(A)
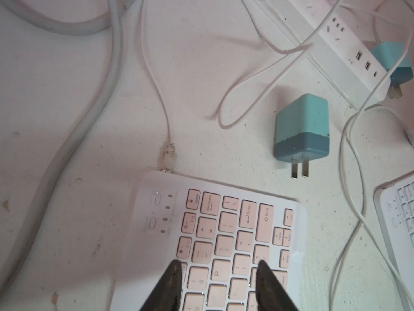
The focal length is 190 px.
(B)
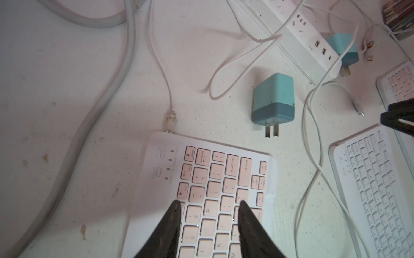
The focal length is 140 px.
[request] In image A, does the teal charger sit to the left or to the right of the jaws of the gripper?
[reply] Right.
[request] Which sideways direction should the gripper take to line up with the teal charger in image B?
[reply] Right.
